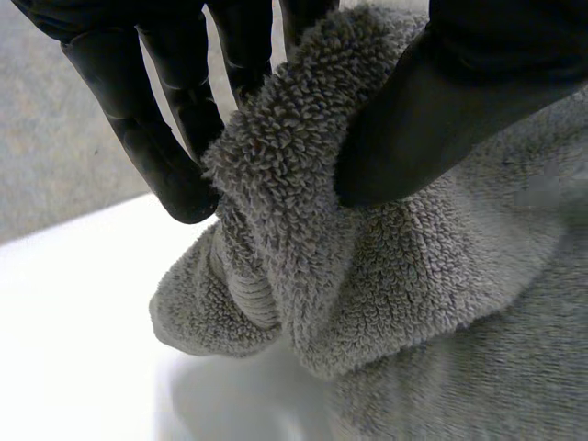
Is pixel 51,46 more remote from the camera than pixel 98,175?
No.
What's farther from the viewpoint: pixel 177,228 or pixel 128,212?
Pixel 128,212.
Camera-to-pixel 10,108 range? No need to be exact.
22 inches.
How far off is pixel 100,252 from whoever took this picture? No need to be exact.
20 inches.
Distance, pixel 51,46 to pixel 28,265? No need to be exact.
13 inches.
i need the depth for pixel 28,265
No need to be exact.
21 inches.
